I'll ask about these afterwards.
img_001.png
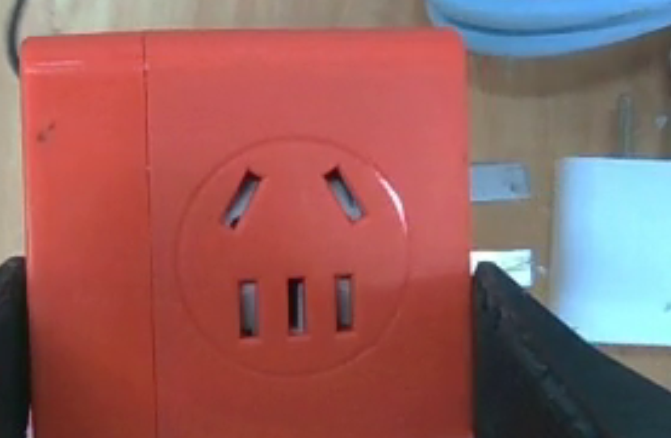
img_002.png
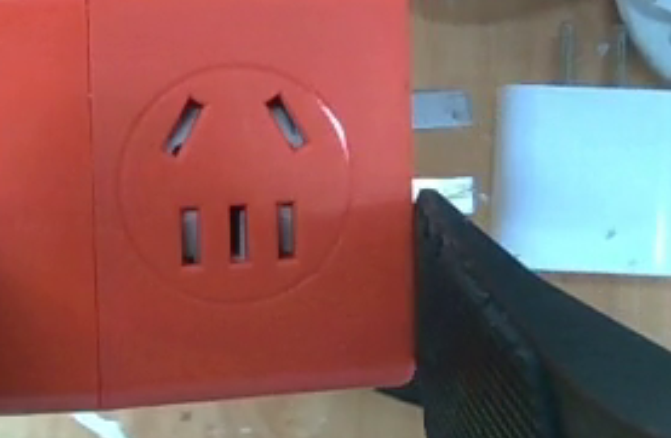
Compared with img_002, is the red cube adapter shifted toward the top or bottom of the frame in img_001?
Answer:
Bottom.
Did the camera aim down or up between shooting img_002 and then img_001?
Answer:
Up.
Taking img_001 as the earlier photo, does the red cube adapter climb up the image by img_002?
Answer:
Yes.
